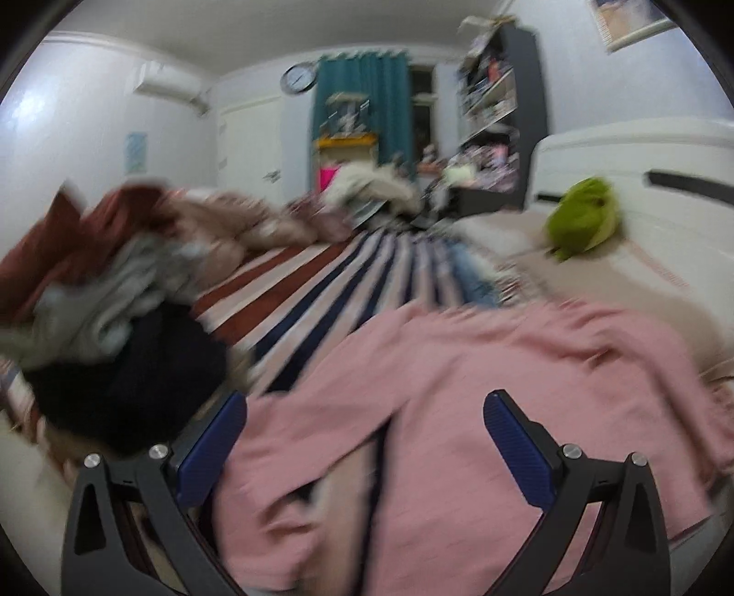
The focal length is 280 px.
[request] the spot at <360, 157> further than 400 centimeters from cam
(yes/no)
[reply] No.
[request] Who's farther from the camera here, the pink dotted garment at <459, 390> or the spot at <261, 473>? Tell me briefly.
[reply] the pink dotted garment at <459, 390>
[request] In the actual world, the pink dotted garment at <459, 390> is how far from the spot at <386, 156>? Tell me briefly.
[reply] Approximately 289.5 centimeters.
[request] In this image, is the spot at <389, 117> over 100 centimeters away from the camera? (yes/no)
[reply] Yes.
[request] Depth estimate for the spot at <473, 467>, please. Tell me briefly.
[reply] Estimated at 21.1 centimeters.
[request] Of the two, the spot at <218, 501> and the spot at <539, 168>, which is closest to the camera? Tell me briefly.
[reply] The spot at <218, 501> is the nearer one.
